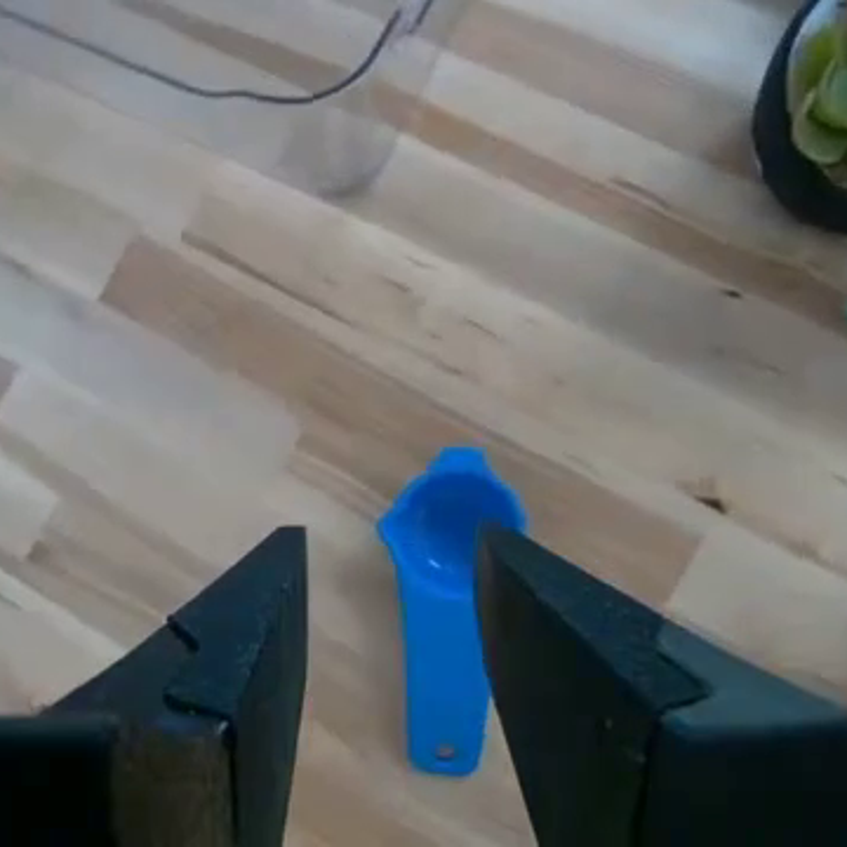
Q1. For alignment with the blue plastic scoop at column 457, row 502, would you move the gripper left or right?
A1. right

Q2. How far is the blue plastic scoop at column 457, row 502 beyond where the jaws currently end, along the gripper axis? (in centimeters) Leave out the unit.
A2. 18.8

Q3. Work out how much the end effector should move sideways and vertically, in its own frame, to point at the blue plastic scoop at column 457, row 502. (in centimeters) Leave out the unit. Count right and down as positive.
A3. (4.4, 8.4)

